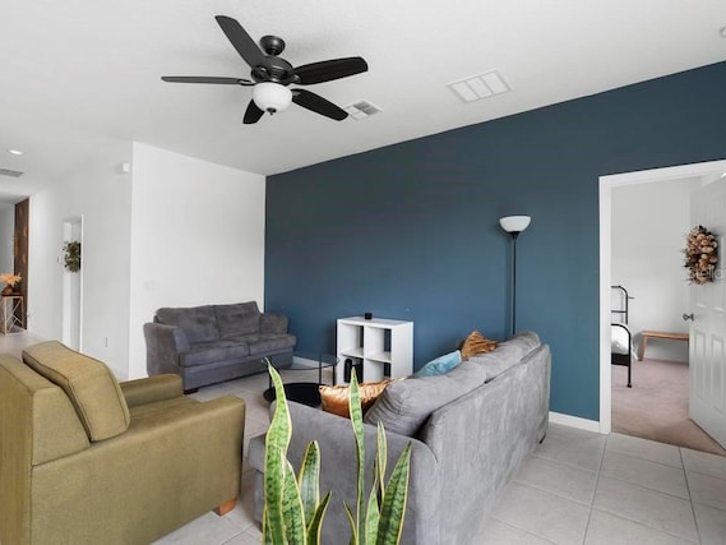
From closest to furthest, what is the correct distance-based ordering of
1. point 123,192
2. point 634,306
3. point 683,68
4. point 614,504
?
point 614,504, point 683,68, point 123,192, point 634,306

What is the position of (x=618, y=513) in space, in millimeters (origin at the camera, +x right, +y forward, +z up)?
(1323, 1995, -1253)

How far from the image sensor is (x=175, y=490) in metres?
1.62

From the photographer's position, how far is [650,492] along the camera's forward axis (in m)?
2.20

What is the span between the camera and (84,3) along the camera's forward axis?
1976mm

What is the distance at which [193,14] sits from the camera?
6.78 ft

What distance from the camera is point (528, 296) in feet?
11.0

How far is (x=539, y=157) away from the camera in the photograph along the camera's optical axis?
333 centimetres

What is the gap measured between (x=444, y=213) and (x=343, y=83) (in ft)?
5.40

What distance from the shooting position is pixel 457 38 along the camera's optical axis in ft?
7.63

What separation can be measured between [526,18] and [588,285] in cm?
201

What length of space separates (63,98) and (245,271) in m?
2.82

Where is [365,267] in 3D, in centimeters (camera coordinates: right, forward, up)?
(2, 451, 6)

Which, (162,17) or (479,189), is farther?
(479,189)

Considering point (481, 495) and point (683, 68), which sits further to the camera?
point (683, 68)

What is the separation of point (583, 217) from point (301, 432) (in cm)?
278

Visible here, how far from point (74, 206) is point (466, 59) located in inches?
219

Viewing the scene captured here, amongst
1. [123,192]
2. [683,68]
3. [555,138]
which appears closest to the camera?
[683,68]

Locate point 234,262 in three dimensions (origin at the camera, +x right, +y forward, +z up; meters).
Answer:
(-1.80, 5.21, 0.14)

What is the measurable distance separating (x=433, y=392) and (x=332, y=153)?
3682mm

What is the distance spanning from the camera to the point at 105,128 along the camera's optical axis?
3717mm

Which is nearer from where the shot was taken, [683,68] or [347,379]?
[683,68]

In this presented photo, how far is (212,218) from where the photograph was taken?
4925mm
